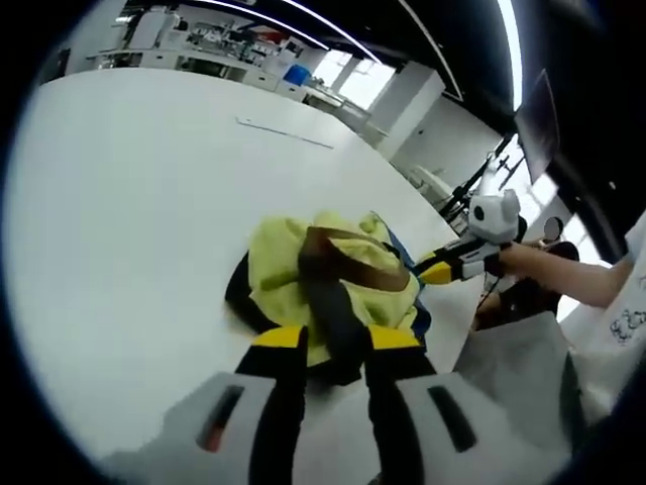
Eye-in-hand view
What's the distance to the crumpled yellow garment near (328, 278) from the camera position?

Approximately 15.1 cm.

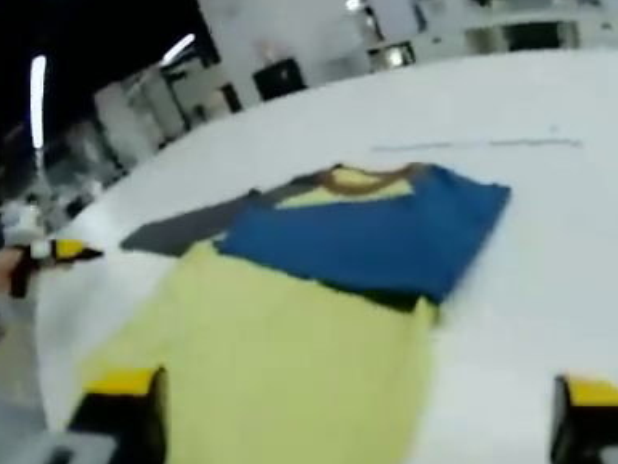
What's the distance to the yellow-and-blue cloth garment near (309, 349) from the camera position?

Approximately 22.7 cm.

